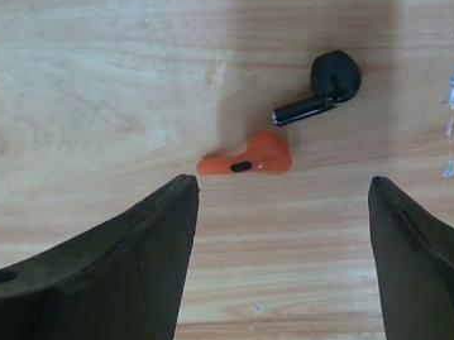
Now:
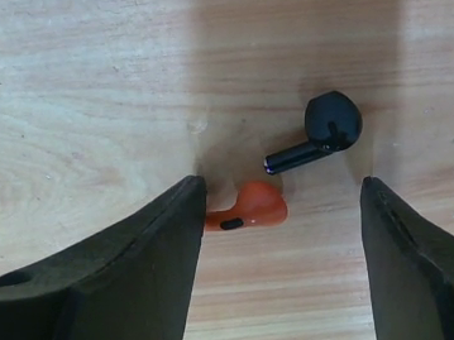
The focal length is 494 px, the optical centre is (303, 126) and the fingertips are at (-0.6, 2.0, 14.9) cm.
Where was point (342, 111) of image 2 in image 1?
[343, 69]
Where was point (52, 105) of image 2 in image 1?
[85, 55]
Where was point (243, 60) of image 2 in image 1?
[258, 19]
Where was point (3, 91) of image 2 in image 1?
[43, 41]
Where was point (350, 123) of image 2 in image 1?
[351, 80]
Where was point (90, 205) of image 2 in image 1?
[113, 151]
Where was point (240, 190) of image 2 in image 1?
[250, 140]
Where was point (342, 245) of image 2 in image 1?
[341, 199]
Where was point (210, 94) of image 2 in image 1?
[227, 49]
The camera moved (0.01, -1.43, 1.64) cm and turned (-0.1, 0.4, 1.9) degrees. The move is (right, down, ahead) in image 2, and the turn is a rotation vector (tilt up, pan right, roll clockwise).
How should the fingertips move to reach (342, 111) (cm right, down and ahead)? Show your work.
Match in image 1: (343, 69)
Lens distortion: small
With the camera's turn undone = (343, 69) rotated by (0.1, -0.4, -1.9) degrees = (338, 67)
Disparity in y = 67 − 111 = -44 px
Pixels from centre = 67 − 126 = -59 px
Depth = (focal length × move down − pixels from centre × move ahead) / disparity = (494 × (-1.43) − (-59) × 1.64) / (-44) = (-706.42 − (-96.76)) / (-44) = -609.66 / (-44) = 13.9 cm
Right of the camera = (x − centre x) × depth / focal length = (342 − 303) × 13.9 / 494 = 1.1 cm
Down from the camera = (y − centre y) × depth / focal length = (111 − 126) × 13.9 / 494 = -0.4 cm
Offset = (right, down, depth) − fingertips = (1.1, -0.4, 13.9) − (-0.6, 2.0, 14.9) = (1.7, -2.4, -1.0) cm
Between the fingers? no
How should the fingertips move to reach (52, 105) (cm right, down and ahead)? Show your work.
Match in image 1: (85, 55)
Lens distortion: small
With the camera's turn undone = (85, 55) rotated by (0.1, -0.4, -1.9) degrees = (79, 61)
Disparity in y = 61 − 105 = -44 px
Pixels from centre = 61 − 126 = -65 px
Depth = (focal length × move down − pixels from centre × move ahead) / disparity = (494 × (-1.43) − (-65) × 1.64) / (-44) = (-706.42 − (-106.6)) / (-44) = -599.82 / (-44) = 13.6 cm
Right of the camera = (x − centre x) × depth / focal length = (52 − 303) × 13.6 / 494 = -6.9 cm
Down from the camera = (y − centre y) × depth / focal length = (105 − 126) × 13.6 / 494 = -0.6 cm
Offset = (right, down, depth) − fingertips = (-6.9, -0.6, 13.6) − (-0.6, 2.0, 14.9) = (-6.3, -2.6, -1.3) cm
Between the fingers? no
